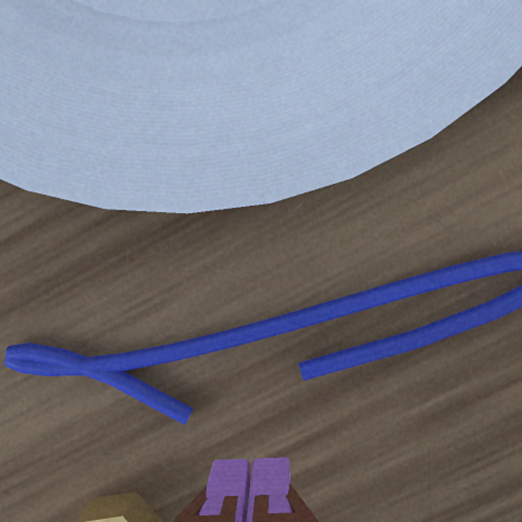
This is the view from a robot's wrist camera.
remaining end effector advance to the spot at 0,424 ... 30 millimeters.
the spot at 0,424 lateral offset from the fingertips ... 85 millimeters left.
